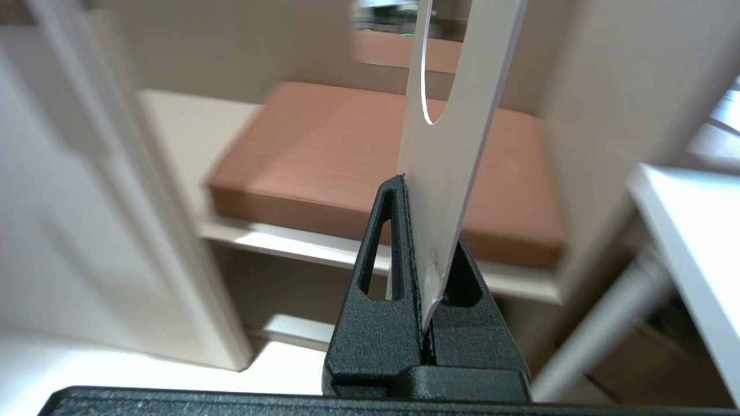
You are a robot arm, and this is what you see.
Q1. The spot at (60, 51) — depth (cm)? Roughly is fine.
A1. About 39 cm.

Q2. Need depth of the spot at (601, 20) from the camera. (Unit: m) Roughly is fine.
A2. The spot at (601, 20) sits about 0.62 m away.

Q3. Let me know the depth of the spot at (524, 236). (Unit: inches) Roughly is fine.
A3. That's 25 in.

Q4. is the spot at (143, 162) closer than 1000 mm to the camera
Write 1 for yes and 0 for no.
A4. 1

